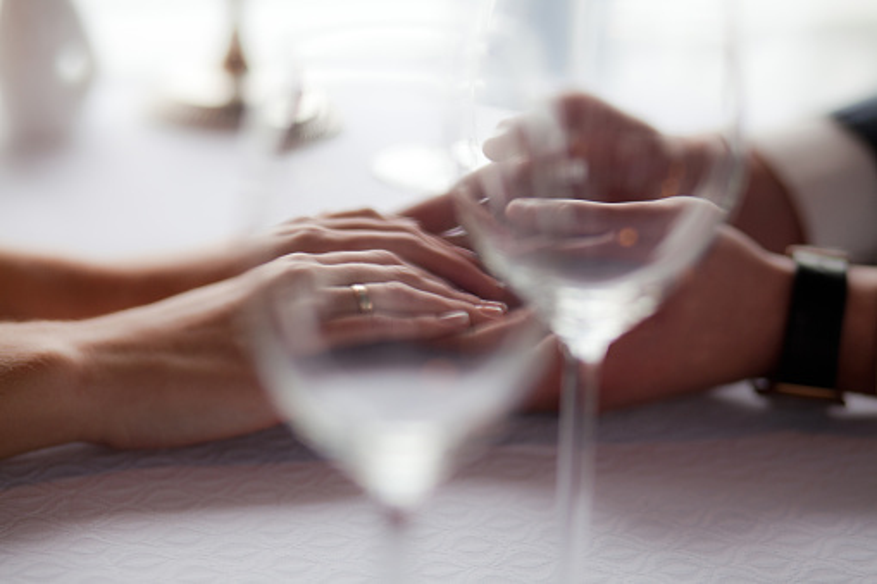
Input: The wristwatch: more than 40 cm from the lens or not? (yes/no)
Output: Yes
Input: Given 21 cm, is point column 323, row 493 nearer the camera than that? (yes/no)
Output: No
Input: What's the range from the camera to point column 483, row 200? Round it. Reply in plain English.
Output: 36 cm or so.
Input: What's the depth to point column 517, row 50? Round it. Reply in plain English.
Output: The depth is 38 cm.
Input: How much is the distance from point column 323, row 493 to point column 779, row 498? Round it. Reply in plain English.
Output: ~16 cm
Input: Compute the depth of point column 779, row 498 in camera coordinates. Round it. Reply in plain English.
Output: The camera is 50 cm from point column 779, row 498.
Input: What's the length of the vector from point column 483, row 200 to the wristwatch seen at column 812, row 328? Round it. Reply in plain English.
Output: The distance is about 26 cm.
